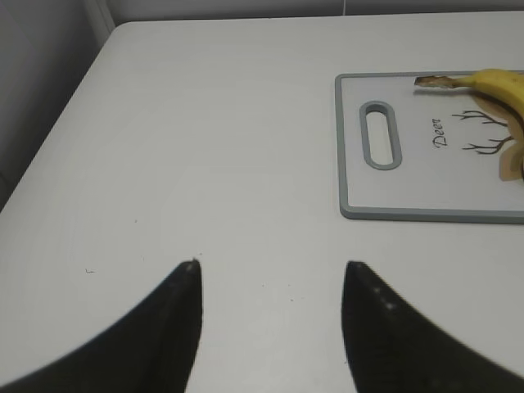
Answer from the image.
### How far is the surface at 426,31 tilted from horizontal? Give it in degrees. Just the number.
0

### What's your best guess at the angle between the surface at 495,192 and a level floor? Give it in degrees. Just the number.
1

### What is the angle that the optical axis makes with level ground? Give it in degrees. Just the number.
52

